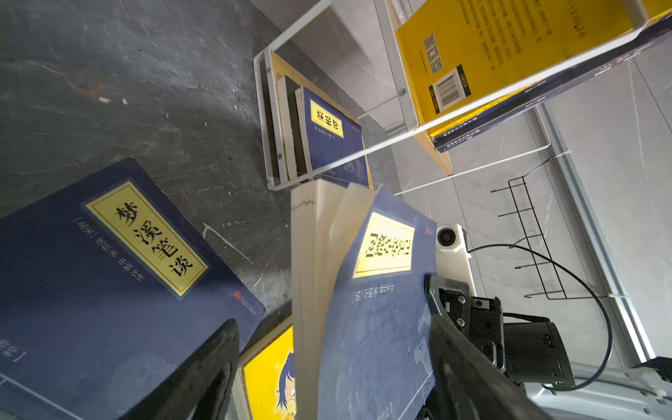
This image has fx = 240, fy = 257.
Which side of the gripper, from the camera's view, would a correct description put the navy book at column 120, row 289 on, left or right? left
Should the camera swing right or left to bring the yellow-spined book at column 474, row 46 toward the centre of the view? right
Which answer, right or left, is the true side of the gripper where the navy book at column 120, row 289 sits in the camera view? left
